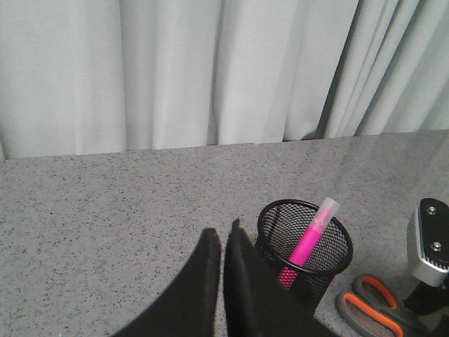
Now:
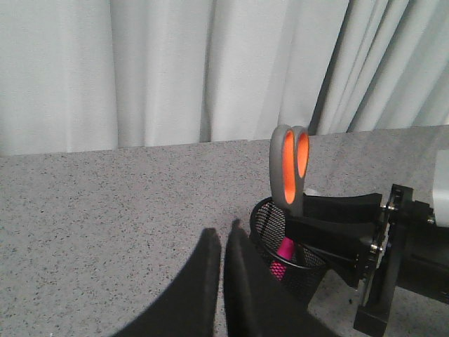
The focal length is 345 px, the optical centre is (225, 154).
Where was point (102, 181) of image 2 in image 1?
[111, 183]
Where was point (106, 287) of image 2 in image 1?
[115, 289]
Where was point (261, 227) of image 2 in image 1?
[269, 230]
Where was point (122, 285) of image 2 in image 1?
[130, 287]
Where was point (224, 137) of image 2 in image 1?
[232, 141]
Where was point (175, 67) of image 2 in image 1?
[184, 70]
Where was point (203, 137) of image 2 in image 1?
[210, 141]
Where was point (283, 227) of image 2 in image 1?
[290, 231]
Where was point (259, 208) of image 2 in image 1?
[267, 212]
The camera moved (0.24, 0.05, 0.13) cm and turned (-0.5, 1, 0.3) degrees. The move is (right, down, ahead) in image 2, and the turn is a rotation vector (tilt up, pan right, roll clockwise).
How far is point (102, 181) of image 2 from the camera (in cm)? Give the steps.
In image 1: (111, 183)
Lens distortion: small
With the camera's turn undone = (111, 183) rotated by (0.5, -1, -0.3) degrees = (105, 181)
Parallax in x = 105 - 102 = 3 px, too small to triangulate
Depth ≈ 46.0 cm
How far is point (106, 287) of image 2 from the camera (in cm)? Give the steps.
In image 1: (115, 289)
Lens distortion: small
With the camera's turn undone = (115, 289) rotated by (0.5, -1, -0.3) degrees = (109, 287)
Parallax in x = 109 - 106 = 3 px, too small to triangulate
Depth ≈ 34.2 cm
